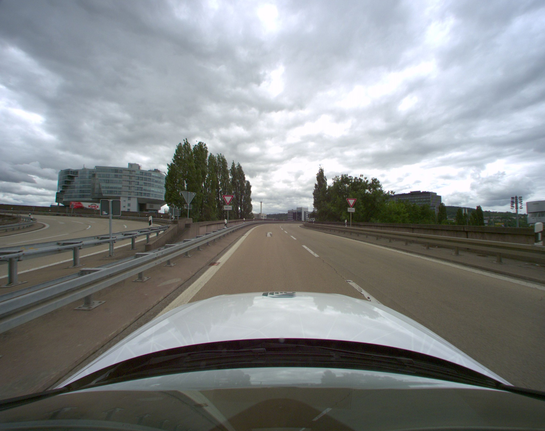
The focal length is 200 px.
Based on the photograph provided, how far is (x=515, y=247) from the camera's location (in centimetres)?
541

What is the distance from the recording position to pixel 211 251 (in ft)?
27.2

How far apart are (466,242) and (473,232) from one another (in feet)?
5.43

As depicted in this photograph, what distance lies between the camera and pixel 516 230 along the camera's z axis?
6.32 meters

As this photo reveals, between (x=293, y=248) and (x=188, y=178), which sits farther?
(x=188, y=178)

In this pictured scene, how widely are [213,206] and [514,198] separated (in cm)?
10735

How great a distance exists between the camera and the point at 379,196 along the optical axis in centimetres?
2540

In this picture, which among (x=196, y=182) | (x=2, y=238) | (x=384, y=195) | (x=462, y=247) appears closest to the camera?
(x=462, y=247)

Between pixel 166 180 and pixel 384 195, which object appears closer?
pixel 384 195

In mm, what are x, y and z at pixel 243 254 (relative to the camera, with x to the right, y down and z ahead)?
(-1293, 1591, 8082)

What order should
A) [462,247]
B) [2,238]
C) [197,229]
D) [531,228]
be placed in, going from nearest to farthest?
[531,228], [462,247], [197,229], [2,238]

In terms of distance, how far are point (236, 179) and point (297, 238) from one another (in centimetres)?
4766

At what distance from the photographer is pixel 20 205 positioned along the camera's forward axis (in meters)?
56.1

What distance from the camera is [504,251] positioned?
5.59 meters

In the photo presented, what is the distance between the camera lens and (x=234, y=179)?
5907cm

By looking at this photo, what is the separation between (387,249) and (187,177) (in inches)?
1349

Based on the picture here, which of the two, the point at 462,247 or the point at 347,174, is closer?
the point at 462,247

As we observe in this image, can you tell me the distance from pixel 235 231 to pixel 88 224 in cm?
2718

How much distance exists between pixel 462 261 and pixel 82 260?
1122 centimetres

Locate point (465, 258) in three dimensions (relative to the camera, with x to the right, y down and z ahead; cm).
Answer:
(606, 140, 655)

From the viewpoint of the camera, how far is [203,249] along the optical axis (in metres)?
8.59

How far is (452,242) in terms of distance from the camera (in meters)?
7.20

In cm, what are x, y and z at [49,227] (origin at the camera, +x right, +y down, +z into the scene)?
(-2725, 159, 2452)
